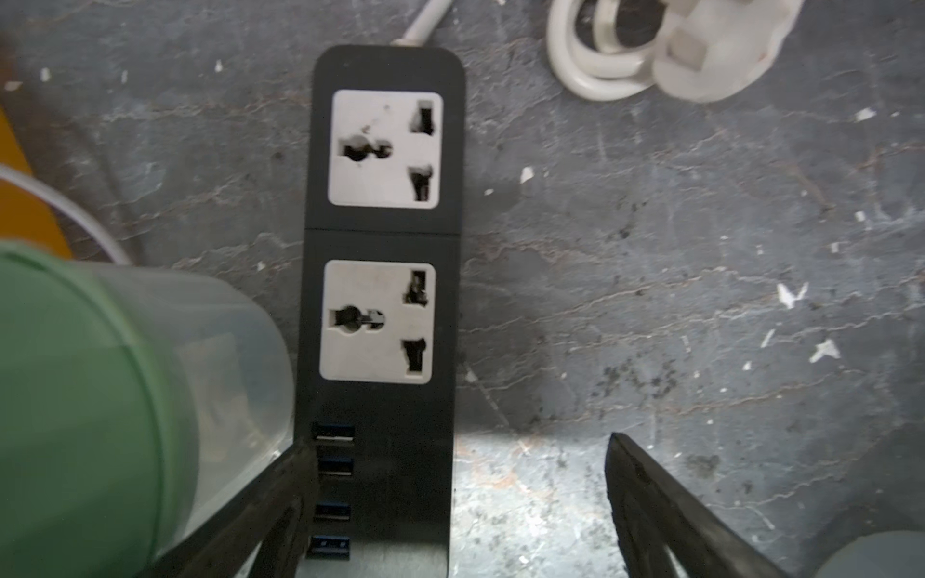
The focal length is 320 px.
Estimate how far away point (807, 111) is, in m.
0.128
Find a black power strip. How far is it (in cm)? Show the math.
Pixel: (377, 426)
Edges: (301, 310), (457, 315)
Size in pixels = √((457 − 301)² + (315 − 310)²) = 156 px
Real size ≈ 4.7 cm
Depth = focal length × real size ÷ size in pixels = 320 × 4.7 ÷ 156 = 9.6 cm
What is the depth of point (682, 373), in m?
0.125
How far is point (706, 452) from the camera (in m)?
0.124
